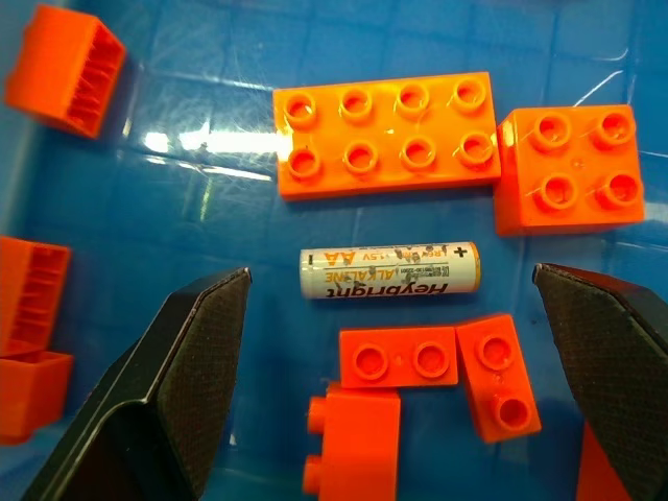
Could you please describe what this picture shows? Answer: An AA battery lies between two dark gripper fingers on a shiny blue surface, surrounded by orange toy building bricks.
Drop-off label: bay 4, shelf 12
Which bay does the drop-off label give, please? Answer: The label gives bay 4.
Are the camera and the battery at pixel 389,271 separated by more than 300 millimetres? Answer: no
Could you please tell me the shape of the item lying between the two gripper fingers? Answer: It is a cylinder.
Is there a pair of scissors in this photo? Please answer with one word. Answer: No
Would you say the long orange brick at pixel 385,135 or the surface at 634,469 is farther from the camera? Answer: the long orange brick at pixel 385,135
